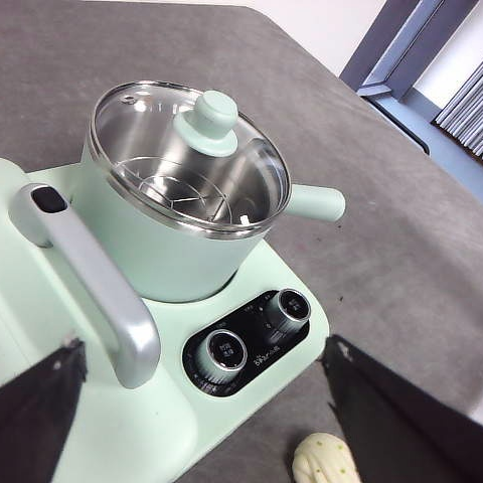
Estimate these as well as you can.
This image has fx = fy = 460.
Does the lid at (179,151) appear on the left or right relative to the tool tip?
left

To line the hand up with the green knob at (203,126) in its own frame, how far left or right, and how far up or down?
left: 2 mm and up: 36 mm

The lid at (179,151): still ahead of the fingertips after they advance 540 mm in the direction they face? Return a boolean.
false

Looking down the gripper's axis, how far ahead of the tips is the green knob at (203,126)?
213 mm

